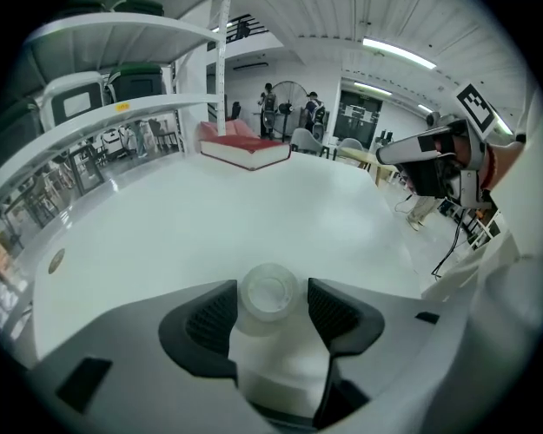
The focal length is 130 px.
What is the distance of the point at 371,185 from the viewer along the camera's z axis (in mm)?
324

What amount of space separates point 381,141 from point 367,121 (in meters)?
1.03

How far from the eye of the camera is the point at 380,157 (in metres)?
0.14

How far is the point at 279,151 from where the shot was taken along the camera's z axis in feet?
1.23

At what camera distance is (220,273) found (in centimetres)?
12.1

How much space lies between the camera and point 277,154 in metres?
0.38

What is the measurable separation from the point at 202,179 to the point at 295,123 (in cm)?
220.7

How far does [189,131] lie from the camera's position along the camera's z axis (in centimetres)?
102.6

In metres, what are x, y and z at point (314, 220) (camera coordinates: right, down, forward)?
(0.064, 0.005, 0.192)

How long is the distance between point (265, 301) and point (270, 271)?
26 mm

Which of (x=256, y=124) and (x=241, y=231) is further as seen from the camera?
(x=256, y=124)

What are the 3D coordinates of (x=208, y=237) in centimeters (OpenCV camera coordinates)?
(-7.8, 2.6, 15.5)

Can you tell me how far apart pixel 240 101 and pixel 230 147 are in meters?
5.18

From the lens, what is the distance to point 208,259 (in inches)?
5.20

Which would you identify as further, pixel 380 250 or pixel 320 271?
pixel 380 250

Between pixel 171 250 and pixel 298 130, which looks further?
pixel 298 130

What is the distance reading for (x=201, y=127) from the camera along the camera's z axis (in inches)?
40.85

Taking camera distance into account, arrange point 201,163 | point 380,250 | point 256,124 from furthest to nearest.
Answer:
point 256,124, point 201,163, point 380,250

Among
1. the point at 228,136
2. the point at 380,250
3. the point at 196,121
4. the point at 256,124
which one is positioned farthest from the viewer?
the point at 256,124

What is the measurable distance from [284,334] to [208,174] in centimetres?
34.4

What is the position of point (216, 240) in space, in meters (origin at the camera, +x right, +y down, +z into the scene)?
(-0.067, 0.028, 0.154)

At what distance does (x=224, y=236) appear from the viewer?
0.16 meters

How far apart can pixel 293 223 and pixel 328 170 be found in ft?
0.94
